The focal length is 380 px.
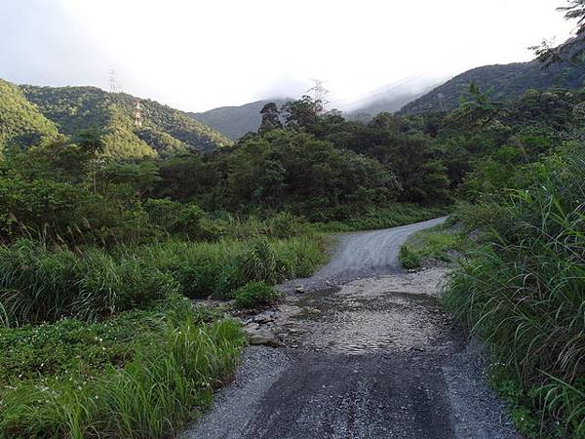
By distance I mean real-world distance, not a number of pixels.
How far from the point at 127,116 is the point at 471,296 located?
60.1 meters

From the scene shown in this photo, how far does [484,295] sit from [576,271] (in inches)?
45.0

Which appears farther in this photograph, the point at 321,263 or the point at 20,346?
the point at 321,263

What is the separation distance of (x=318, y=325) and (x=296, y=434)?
9.29ft

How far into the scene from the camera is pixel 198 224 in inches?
506

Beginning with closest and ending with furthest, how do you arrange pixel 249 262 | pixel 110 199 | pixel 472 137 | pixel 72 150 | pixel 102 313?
pixel 102 313, pixel 249 262, pixel 110 199, pixel 72 150, pixel 472 137

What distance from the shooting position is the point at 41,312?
5762 mm

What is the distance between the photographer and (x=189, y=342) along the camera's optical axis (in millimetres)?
3586

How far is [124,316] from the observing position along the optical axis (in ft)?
17.0

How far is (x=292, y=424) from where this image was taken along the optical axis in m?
3.02

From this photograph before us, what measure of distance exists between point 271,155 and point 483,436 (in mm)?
21207

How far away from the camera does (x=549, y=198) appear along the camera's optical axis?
10.6 feet

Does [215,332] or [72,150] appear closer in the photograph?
[215,332]

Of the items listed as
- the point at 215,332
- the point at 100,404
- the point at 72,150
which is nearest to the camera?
the point at 100,404

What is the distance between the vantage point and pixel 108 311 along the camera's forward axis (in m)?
5.62

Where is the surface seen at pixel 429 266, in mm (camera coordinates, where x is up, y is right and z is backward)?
(-1277, 3698, -10297)

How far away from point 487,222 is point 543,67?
324 inches

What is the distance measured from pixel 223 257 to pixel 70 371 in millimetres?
5454

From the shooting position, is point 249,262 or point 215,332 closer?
point 215,332

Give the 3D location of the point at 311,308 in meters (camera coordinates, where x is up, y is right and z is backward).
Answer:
(-1.57, 0.33, -6.70)

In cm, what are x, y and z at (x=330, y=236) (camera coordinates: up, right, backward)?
(-74, 162, -1648)

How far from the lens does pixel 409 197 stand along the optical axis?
2609cm

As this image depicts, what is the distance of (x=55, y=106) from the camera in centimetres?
5069
